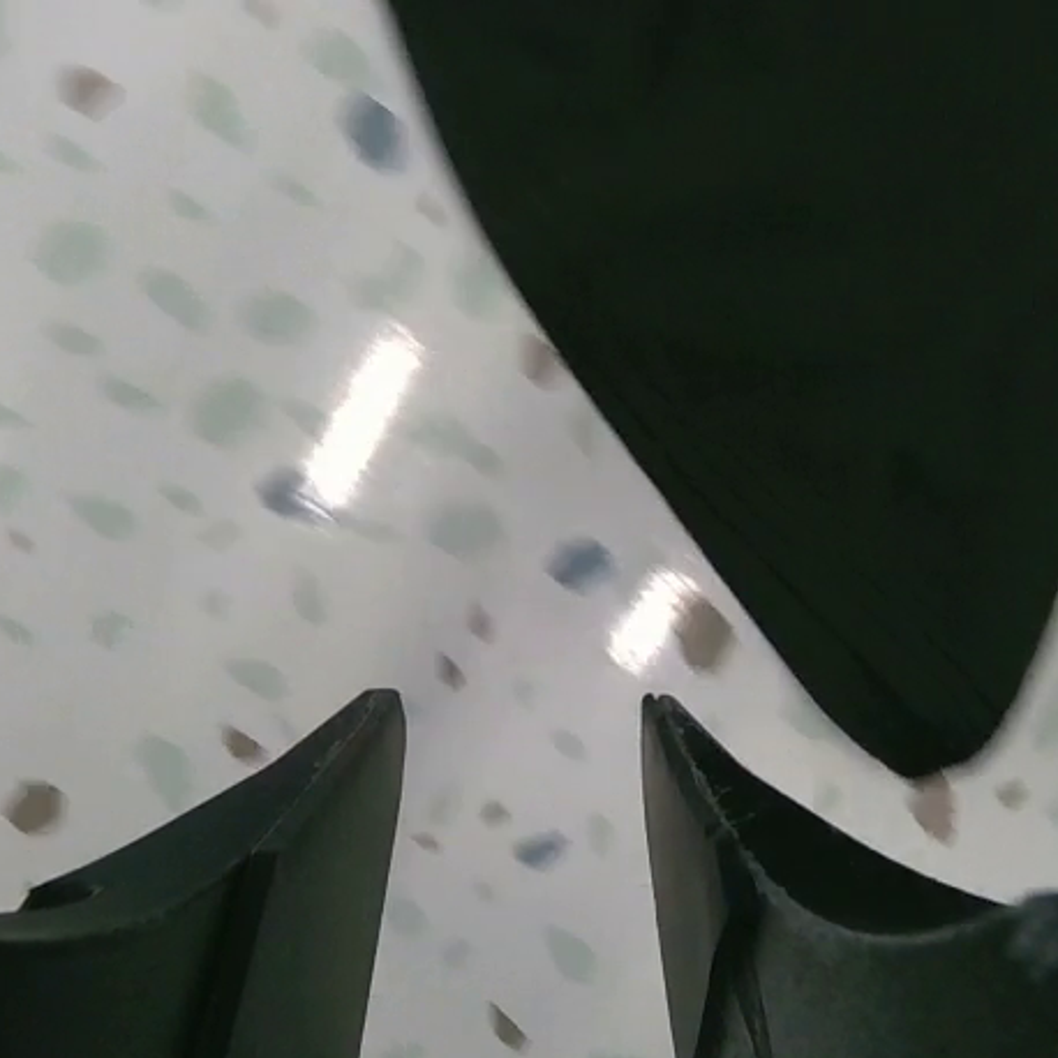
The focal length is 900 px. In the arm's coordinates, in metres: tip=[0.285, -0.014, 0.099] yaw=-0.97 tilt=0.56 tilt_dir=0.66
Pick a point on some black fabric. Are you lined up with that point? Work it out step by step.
Black fabric: pixel (828, 248)
Spot straight below the gripper: (544, 559)
Error right in the picture ~ 0.066 m
Error up in the picture ~ 0.077 m
Picture right, in the arm's axes = (cos(yaw), sin(yaw)) = (cos(-0.97), sin(-0.97)) = (0.565, -0.825)
Picture up, in the arm's axes = (-sin(yaw), cos(yaw)) = (0.825, 0.565)
Move = error right * picture right + error up * picture up = 0.066 * (0.565, -0.825) + 0.077 * (0.825, 0.565) = (0.101, -0.011) m
Goal = tip + move = (0.285, -0.014) + (0.101, -0.011) = (0.386, -0.025) m
Length of the move = sqrt(0.101**2 + (-0.011)**2) = 0.102 m
Lined up (within 0.02 m)? 0.102 >= 0.02, so no
